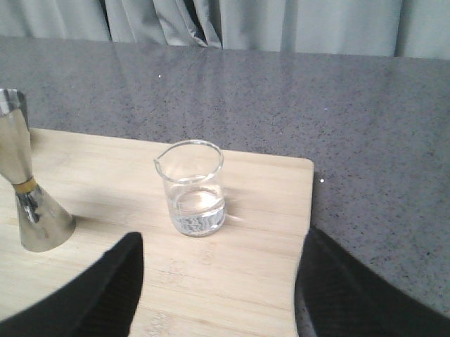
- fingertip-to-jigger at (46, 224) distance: 19.5 centimeters
